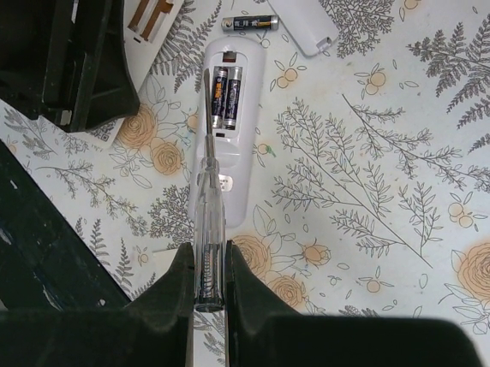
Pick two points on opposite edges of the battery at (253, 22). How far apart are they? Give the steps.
True span ≈ 4.3 cm
Edge pixels: (222, 24), (278, 22)
Span in the image = √((278 - 222)² + (24 - 22)²) = 56 px
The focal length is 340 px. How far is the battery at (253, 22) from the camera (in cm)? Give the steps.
Depth = focal length × true span / span in the image = 340 × 4.3 / 56 = 26.1 cm
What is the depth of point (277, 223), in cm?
26.4
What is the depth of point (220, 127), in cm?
25.0
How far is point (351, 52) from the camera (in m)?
0.239
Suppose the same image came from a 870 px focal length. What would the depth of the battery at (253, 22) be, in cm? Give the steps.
Depth = focal length × true span / span in the image = 870 × 4.3 / 56 = 66.8 cm
